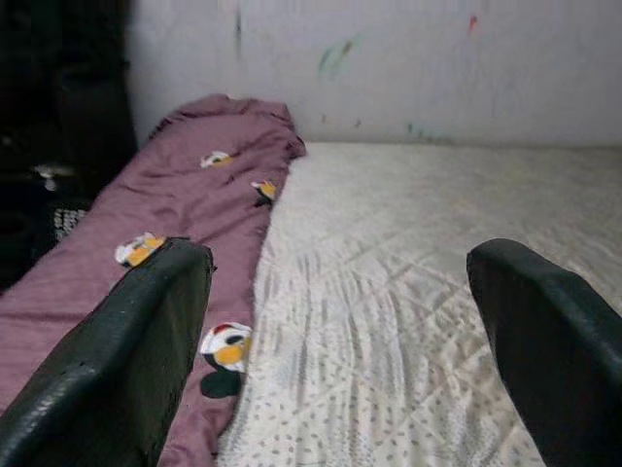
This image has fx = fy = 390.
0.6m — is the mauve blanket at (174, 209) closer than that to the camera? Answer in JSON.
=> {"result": false}
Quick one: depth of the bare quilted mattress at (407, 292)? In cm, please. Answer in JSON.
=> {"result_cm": 67.7}
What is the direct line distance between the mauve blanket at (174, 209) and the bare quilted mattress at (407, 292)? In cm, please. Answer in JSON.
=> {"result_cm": 50.7}
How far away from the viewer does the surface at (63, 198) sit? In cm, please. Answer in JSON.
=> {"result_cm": 110.3}
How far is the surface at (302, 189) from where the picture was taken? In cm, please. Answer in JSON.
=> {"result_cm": 102.0}
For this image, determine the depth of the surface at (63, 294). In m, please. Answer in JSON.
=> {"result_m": 0.652}
